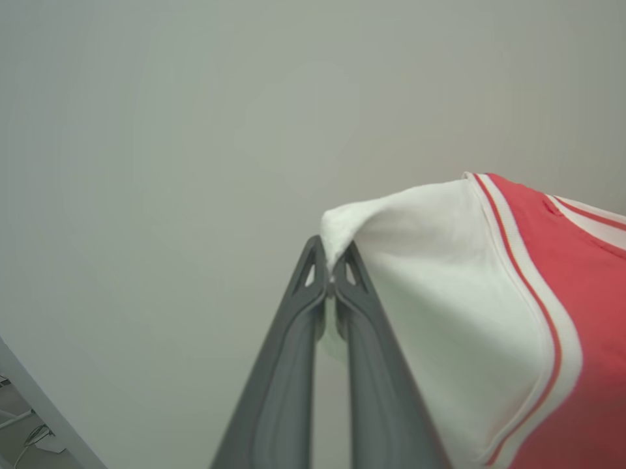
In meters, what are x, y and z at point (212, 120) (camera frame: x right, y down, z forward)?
(-0.099, -0.113, 0.309)

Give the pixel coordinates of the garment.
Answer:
[618, 312]

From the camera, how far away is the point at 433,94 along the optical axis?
12.65 inches

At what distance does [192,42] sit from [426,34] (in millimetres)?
227

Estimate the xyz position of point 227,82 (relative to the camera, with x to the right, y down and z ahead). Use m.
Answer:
(-0.082, -0.147, 0.301)

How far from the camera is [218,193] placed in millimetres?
330

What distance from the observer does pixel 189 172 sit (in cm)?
32.2

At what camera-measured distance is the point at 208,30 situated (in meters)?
0.29

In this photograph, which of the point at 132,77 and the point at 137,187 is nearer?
the point at 132,77

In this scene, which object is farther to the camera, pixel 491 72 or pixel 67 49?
pixel 491 72

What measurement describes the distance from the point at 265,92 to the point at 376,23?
0.419 ft

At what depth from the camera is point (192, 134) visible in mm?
312

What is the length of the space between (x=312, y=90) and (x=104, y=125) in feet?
0.67

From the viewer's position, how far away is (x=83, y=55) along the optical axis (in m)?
0.28

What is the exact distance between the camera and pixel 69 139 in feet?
0.99

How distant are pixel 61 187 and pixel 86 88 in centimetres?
10.1

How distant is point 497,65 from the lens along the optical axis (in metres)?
0.32
